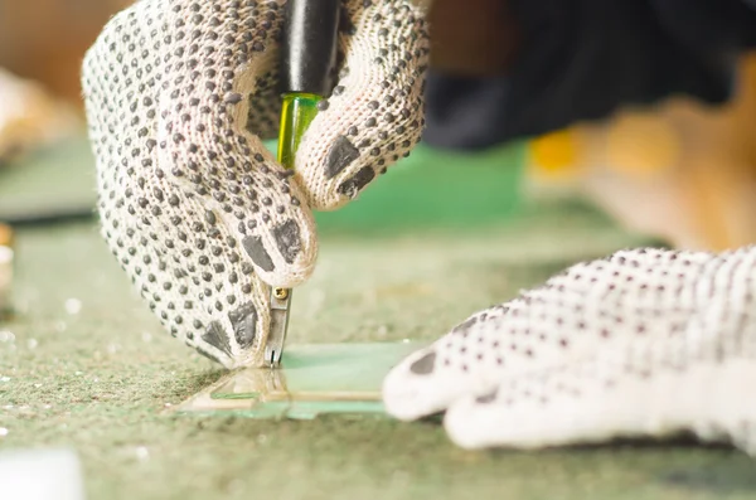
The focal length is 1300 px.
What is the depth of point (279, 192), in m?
0.364
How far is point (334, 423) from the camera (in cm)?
34.7
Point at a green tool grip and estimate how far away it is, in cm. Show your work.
Position in the image: (295, 124)
Edges: (284, 166), (304, 93)
Apparent span = √((304 − 284)² + (166 − 93)²) = 76 px
True span ≈ 2.2 cm
Distance from the camera = focal length × true span / apparent span = 1300 × 2.2 / 76 = 37.6 cm
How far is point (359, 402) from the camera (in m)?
0.353
